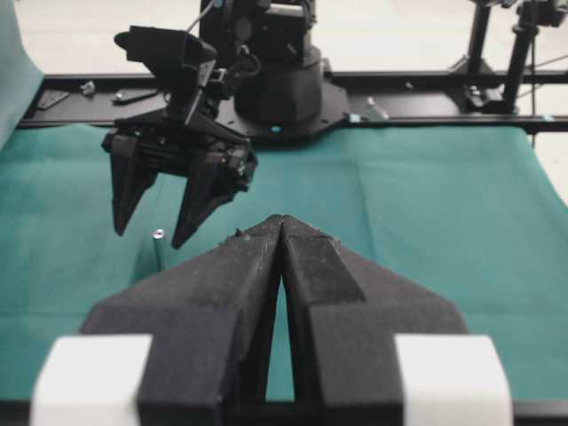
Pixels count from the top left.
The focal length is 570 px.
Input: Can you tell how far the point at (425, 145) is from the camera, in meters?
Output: 0.679 m
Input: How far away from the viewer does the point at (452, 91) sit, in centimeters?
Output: 80.5 cm
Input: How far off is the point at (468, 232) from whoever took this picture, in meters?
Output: 0.550 m
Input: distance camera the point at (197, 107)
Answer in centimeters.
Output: 43.7 cm
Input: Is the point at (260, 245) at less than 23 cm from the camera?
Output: yes
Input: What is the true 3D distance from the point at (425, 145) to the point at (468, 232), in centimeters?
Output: 16.3 cm
